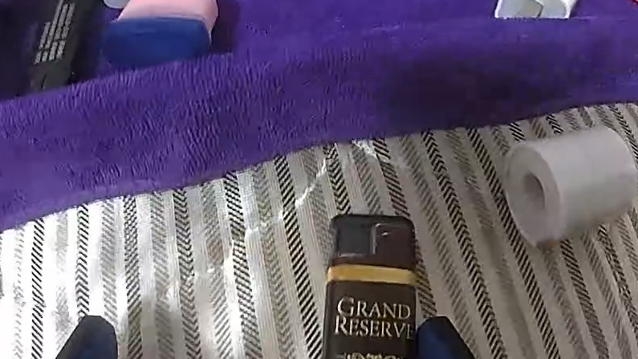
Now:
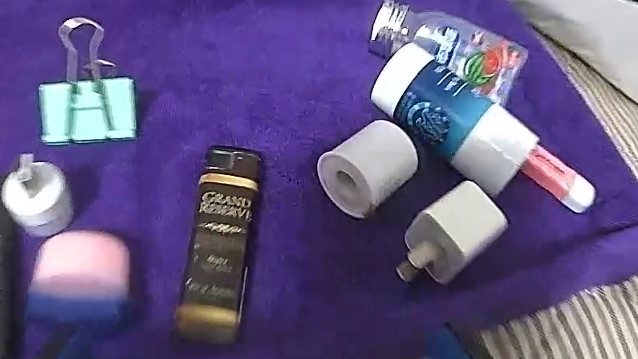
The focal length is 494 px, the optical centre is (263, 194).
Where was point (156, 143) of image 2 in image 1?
out of view
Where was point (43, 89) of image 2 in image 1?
out of view
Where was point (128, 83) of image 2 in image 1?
out of view
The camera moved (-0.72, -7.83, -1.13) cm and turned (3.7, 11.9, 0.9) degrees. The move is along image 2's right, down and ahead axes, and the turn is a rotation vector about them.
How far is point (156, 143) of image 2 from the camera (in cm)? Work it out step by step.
Same point in image 1: out of view, so can't triangulate
Depth by eye ≈ 21.1 cm
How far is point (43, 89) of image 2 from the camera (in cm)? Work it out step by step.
Same point in image 1: out of view, so can't triangulate
Depth by eye ≈ 19.9 cm
